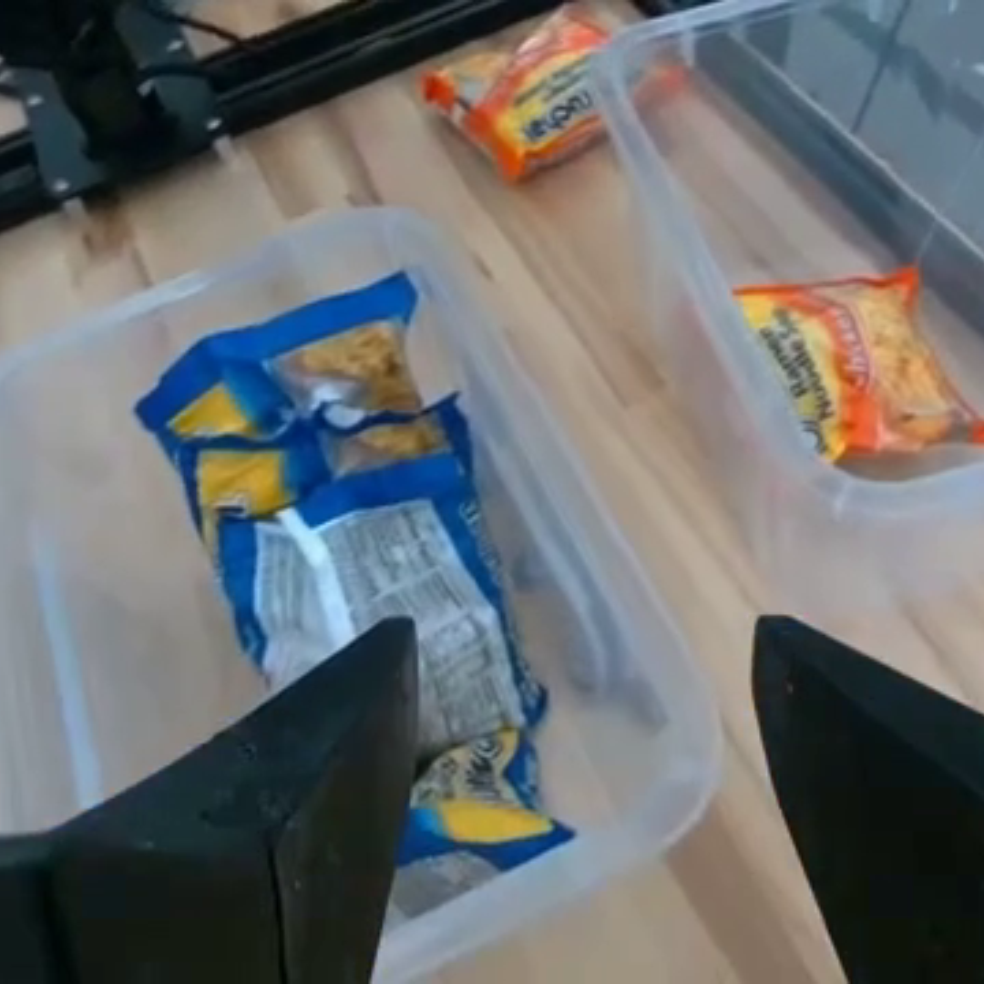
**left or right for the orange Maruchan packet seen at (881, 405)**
Right

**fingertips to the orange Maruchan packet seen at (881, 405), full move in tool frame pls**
Right by 0.155 m / down by 0.046 m / forward by 0.294 m

